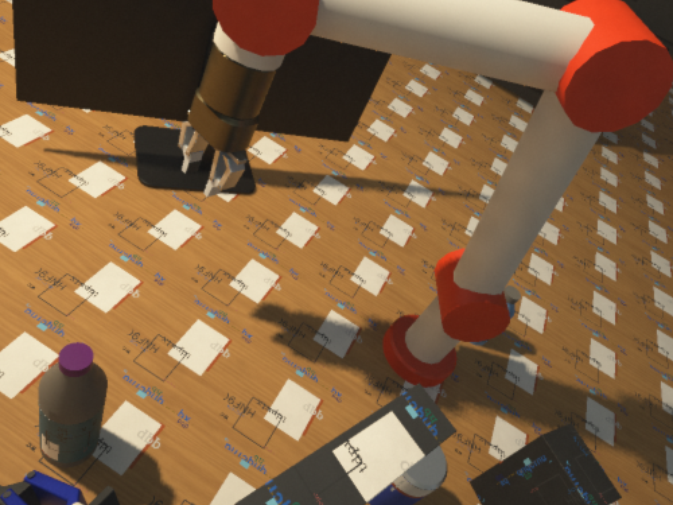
What depth does the camera see the box at (544, 488) at? -> Approximately 0.689 metres.
What depth does the camera see the monitor at (156, 31) at? -> Approximately 0.808 metres.
What depth does the camera see the bottle at (72, 407) at? -> Approximately 0.512 metres.
What depth does the camera see the surface at (537, 212) at? -> Approximately 0.636 metres.
What depth does the camera see the surface at (6, 57) at? -> Approximately 1.023 metres.
What depth does the camera see the surface at (428, 465) at? -> Approximately 0.665 metres.
hey which is further back, the surface at (413, 292) or the surface at (498, 486) -> The surface at (413, 292).
